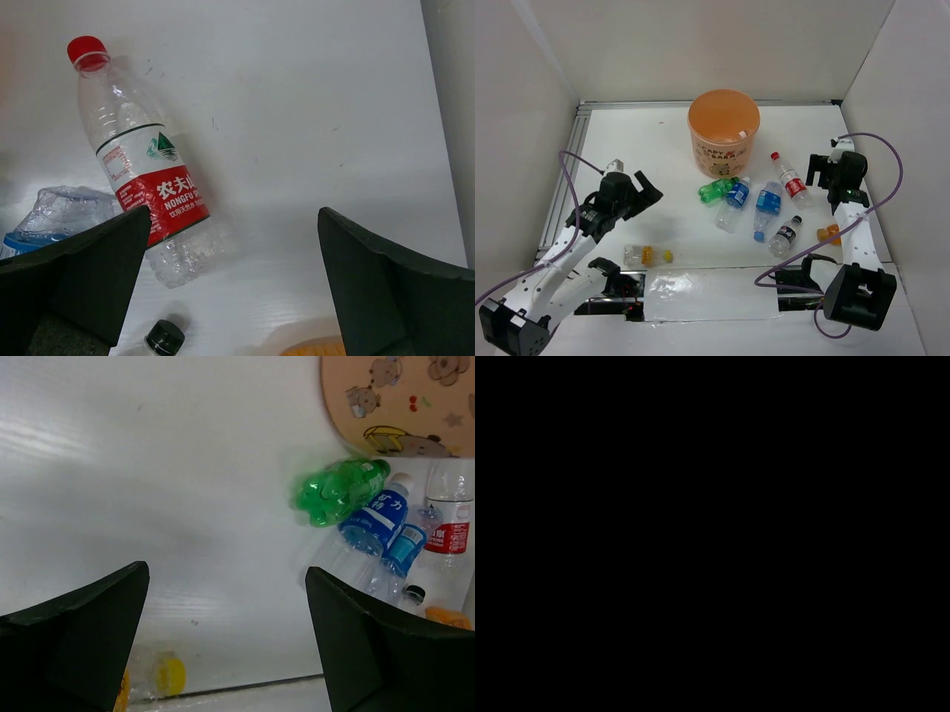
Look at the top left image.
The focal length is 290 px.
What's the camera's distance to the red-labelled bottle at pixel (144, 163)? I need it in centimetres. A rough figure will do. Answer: It's roughly 22 centimetres from the lens.
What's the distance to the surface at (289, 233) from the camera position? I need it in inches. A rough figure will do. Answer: The camera is 11 inches from the surface at (289, 233).
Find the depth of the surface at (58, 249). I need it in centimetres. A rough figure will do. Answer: 9 centimetres.
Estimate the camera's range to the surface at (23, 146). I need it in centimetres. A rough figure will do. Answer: Roughly 28 centimetres from the viewpoint.
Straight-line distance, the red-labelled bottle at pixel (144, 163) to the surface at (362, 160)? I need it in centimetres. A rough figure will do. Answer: That's roughly 21 centimetres.
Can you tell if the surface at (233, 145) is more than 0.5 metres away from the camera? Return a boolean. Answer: false
